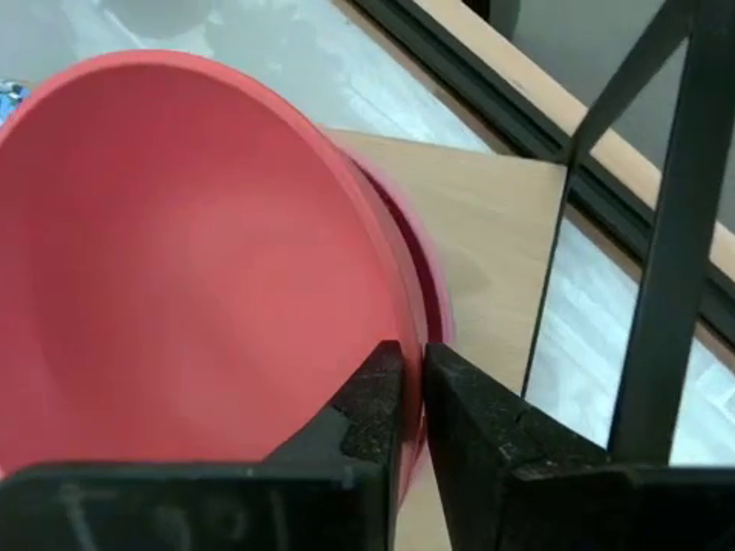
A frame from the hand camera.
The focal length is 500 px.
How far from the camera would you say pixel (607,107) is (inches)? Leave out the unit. 6.8
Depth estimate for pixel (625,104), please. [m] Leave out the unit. 0.170
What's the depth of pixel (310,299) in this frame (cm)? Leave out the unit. 16.0
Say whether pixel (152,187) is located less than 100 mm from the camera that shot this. No.
